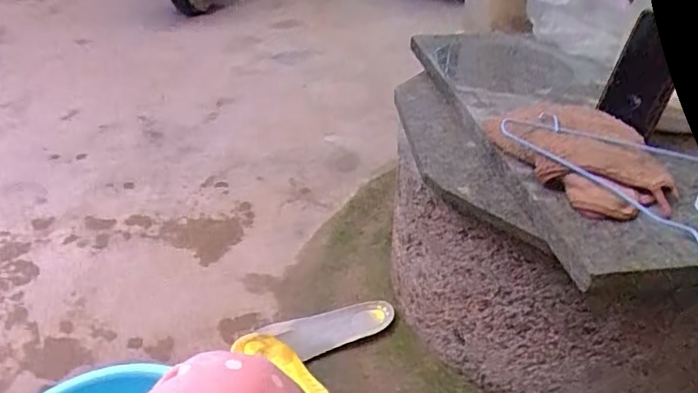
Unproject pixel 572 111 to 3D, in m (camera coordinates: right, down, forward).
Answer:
(0.269, -0.102, 0.640)

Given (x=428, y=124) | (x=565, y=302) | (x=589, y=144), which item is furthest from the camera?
(x=428, y=124)

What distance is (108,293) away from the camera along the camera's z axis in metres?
1.043

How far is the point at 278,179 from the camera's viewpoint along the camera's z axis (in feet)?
4.357

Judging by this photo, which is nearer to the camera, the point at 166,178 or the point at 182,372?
the point at 182,372

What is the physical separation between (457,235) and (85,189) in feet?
3.311

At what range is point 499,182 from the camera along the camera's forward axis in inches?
24.89

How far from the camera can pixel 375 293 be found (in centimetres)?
101.2

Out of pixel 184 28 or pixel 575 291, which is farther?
pixel 184 28

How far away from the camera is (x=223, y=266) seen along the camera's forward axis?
43.77 inches

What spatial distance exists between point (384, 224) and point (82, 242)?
67.5cm

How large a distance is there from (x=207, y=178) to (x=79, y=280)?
0.398 meters

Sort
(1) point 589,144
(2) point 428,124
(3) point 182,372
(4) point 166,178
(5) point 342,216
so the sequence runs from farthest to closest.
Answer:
1. (4) point 166,178
2. (5) point 342,216
3. (2) point 428,124
4. (1) point 589,144
5. (3) point 182,372

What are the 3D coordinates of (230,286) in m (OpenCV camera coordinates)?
(-0.240, 0.181, 1.073)

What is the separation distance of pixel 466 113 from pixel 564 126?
0.192 m

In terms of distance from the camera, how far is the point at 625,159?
22.70 inches

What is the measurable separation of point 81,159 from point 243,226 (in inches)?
21.26

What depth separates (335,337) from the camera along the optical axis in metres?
0.927

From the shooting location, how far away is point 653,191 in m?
0.550

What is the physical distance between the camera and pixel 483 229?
64.7 cm

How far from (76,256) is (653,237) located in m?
1.091

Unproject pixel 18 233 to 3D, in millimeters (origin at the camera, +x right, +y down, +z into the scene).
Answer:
(-735, 83, 1179)

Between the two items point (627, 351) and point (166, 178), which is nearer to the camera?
point (627, 351)
